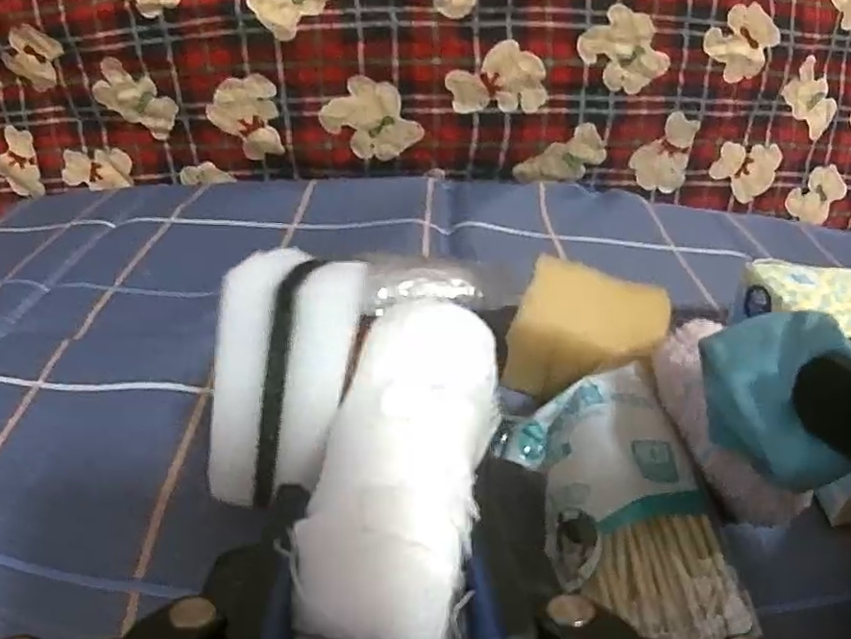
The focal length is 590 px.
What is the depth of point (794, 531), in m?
0.174
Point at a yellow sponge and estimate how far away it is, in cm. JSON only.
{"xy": [582, 322], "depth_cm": 22.0}
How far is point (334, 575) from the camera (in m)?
0.088
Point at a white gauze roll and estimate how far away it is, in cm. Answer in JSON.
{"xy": [379, 547], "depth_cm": 9.0}
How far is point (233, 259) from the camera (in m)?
0.339
